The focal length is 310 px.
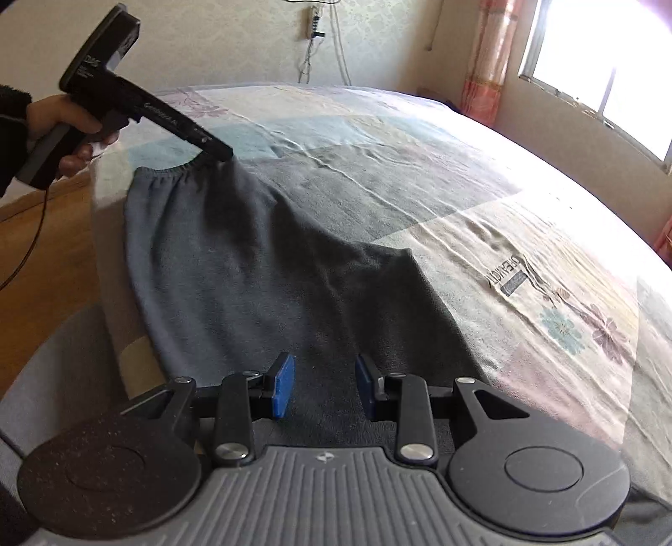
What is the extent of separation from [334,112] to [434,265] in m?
0.587

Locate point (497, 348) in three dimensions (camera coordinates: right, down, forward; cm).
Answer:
(15.2, 5.3, 24.5)

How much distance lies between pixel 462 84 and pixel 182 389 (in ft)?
9.342

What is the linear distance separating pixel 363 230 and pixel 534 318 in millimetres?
215

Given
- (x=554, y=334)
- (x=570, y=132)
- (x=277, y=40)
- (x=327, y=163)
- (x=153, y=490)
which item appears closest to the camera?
(x=153, y=490)

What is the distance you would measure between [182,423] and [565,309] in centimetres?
41.8

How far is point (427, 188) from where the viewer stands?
449 millimetres

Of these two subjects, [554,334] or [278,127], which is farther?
[278,127]

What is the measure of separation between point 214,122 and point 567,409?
714 mm

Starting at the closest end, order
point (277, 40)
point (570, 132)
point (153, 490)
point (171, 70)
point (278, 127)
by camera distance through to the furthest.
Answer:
point (153, 490), point (278, 127), point (171, 70), point (277, 40), point (570, 132)

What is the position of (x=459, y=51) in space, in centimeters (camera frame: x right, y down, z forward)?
(108.6, -194.7, 183.5)

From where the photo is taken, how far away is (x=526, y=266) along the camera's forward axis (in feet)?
1.169

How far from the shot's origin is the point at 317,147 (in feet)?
1.624

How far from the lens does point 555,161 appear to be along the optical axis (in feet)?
5.717

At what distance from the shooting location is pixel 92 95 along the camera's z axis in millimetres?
174

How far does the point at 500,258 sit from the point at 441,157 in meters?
0.343

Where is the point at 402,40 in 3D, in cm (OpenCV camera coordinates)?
(55.1, -181.4, 169.6)

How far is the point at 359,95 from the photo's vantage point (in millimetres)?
988

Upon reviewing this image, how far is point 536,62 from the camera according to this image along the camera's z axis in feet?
5.116

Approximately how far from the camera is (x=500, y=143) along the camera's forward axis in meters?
0.967

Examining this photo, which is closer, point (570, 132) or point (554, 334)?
point (554, 334)

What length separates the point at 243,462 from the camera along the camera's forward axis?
0.055m
